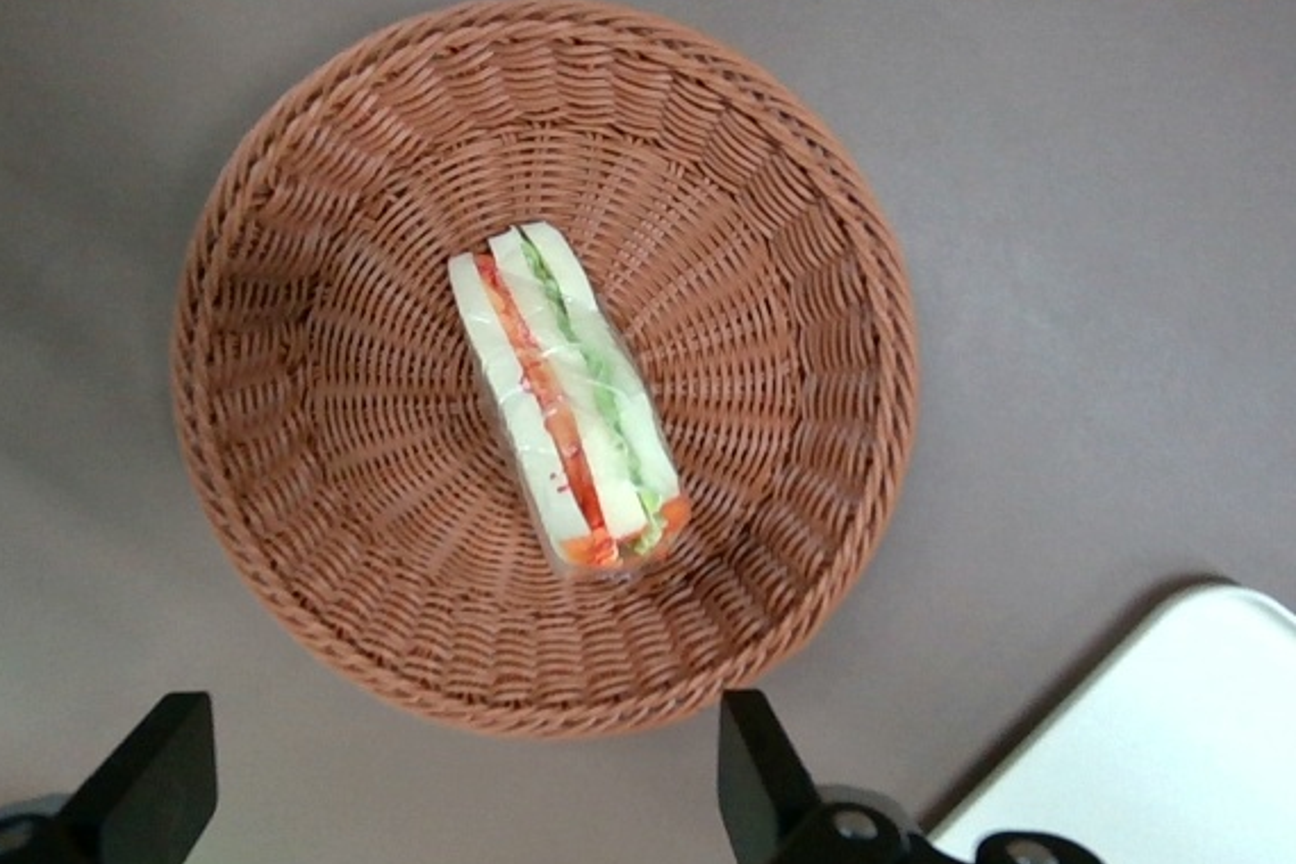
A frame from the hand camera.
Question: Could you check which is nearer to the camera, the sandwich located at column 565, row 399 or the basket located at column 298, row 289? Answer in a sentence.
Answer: In the comparison between the sandwich located at column 565, row 399 and the basket located at column 298, row 289, the closer to the camera is the sandwich.

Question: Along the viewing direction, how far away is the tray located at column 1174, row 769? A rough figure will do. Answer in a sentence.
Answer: Along the camera's viewing axis, the tray located at column 1174, row 769 is 41 centimeters out.

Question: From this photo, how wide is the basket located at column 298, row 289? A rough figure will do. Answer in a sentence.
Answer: From the image, the width of the basket located at column 298, row 289 is estimated at 29 centimeters.

